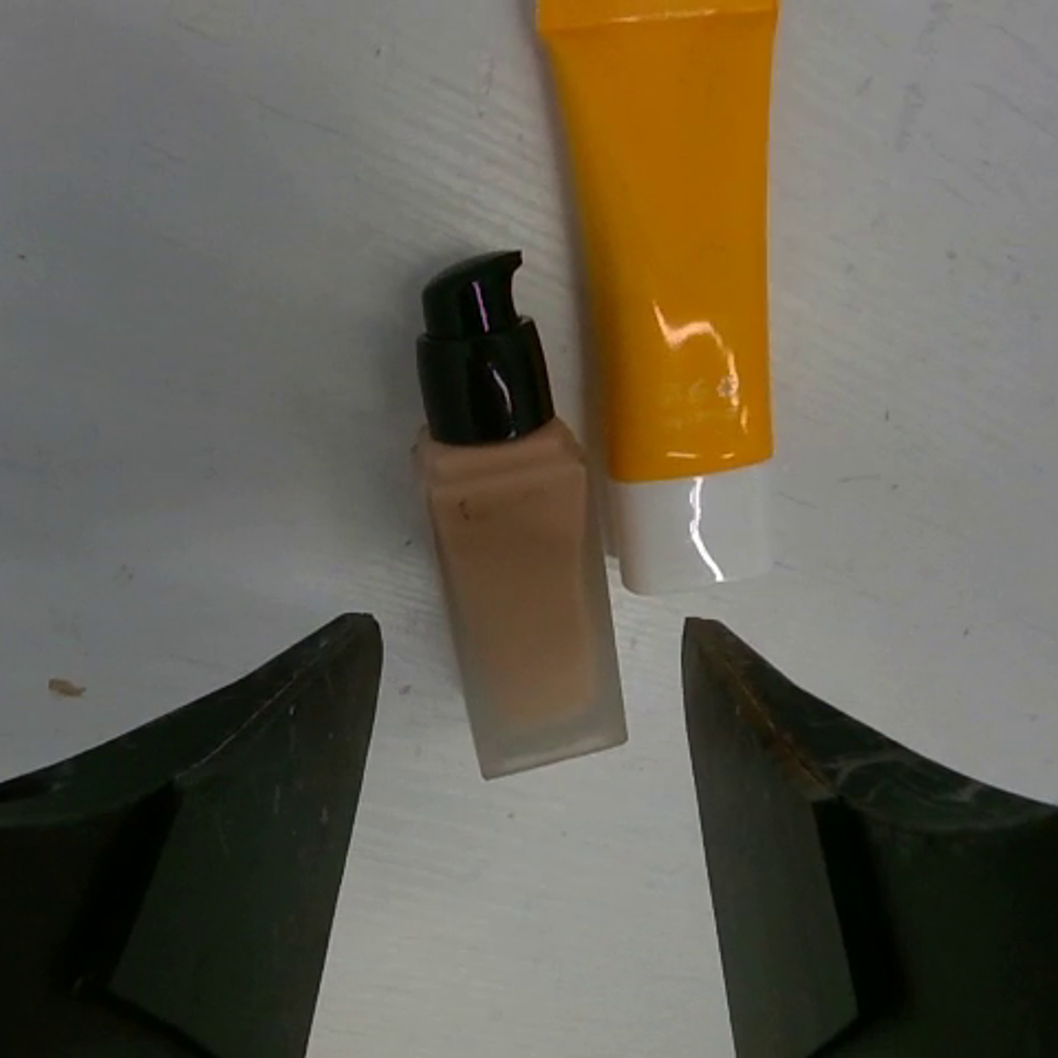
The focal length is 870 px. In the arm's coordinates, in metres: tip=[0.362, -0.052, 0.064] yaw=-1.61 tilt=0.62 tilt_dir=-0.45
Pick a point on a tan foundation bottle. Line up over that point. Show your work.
Tan foundation bottle: at (516, 596)
Where the gripper would land: (509, 601)
Offset right in the image ≈ 0.002 m
Offset up in the image ≈ 0.001 m
Image right, in the arm's axes = (cos(yaw), sin(yaw)) = (cos(-1.61), sin(-1.61)) = (-0.039, -0.999)
Image up, in the arm's axes = (-sin(yaw), cos(yaw)) = (0.999, -0.039)
Move = offset right * image right + offset up * image up = 0.002 * (-0.039, -0.999) + 0.001 * (0.999, -0.039) = (0.001, -0.002) m
Target = tip + move = (0.362, -0.052) + (0.001, -0.002) = (0.363, -0.054) m
Length of the move = sqrt(0.001^2 + (-0.002)^2) = 0.002 m
Lined up before the move (within 0.02 m)? 0.002 < 0.02, so yes
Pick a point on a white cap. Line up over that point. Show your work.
White cap: at (691, 534)
Where the gripper would land: (509, 601)
Offset right in the image ≈ 0.042 m
Offset up in the image ≈ 0.006 m
Image right, in the arm's axes = (cos(yaw), sin(yaw)) = (cos(-1.61), sin(-1.61)) = (-0.039, -0.999)
Image up, in the arm's axes = (-sin(yaw), cos(yaw)) = (0.999, -0.039)
Move = offset right * image right + offset up * image up = 0.042 * (-0.039, -0.999) + 0.006 * (0.999, -0.039) = (0.004, -0.042) m
Target = tip + move = (0.362, -0.052) + (0.004, -0.042) = (0.366, -0.094) m
Length of the move = sqrt(0.004^2 + (-0.042)^2) = 0.042 m
Lined up before the move (within 0.02 m)? 0.042 >= 0.02, so no
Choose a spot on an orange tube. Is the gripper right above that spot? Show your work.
Orange tube: at (668, 243)
Where the gripper would land: (509, 601)
Offset right in the image ≈ 0.036 m
Offset up in the image ≈ 0.064 m
Image right, in the arm's axes = (cos(yaw), sin(yaw)) = (cos(-1.61), sin(-1.61)) = (-0.039, -0.999)
Image up, in the arm's axes = (-sin(yaw), cos(yaw)) = (0.999, -0.039)
Move = offset right * image right + offset up * image up = 0.036 * (-0.039, -0.999) + 0.064 * (0.999, -0.039) = (0.063, -0.038) m
Target = tip + move = (0.362, -0.052) + (0.063, -0.038) = (0.425, -0.090) m
Length of the move = sqrt(0.063^2 + (-0.038)^2) = 0.074 m
Lined up (within 0.02 m)? 0.074 >= 0.02, so no
